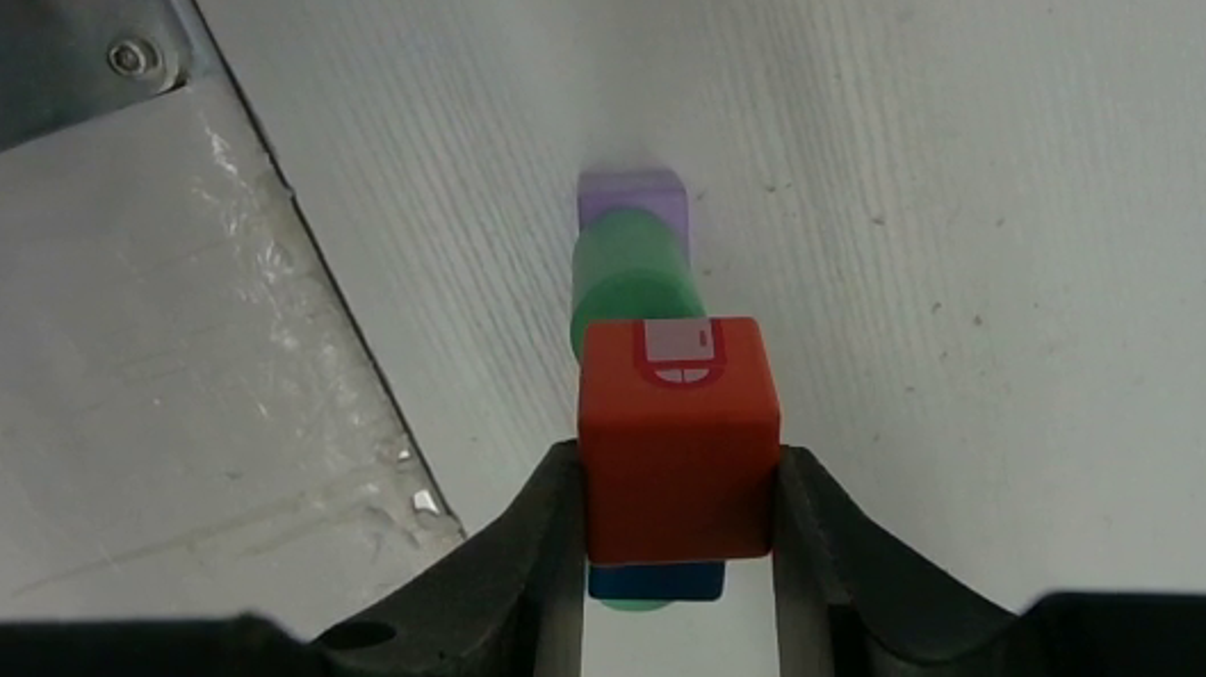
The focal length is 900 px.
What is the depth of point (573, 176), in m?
0.262
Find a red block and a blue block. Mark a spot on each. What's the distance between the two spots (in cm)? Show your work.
Red block: pixel (675, 422), depth: about 13.4 cm
Blue block: pixel (653, 580), depth: about 15.3 cm
Difference across the image: about 2.9 cm
Depth difference = 15.3 - 13.4 = 1.9 cm
Straight-line distance = sqrt(difference across the image^2 + depth difference^2) = sqrt(2.9^2 + 1.9^2) = 3.5 cm
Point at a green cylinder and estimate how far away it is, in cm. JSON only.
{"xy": [623, 263], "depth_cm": 19.1}
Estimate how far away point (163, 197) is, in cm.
24.5
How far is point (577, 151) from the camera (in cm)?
26.0
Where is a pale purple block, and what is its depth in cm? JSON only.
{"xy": [632, 194], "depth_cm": 24.0}
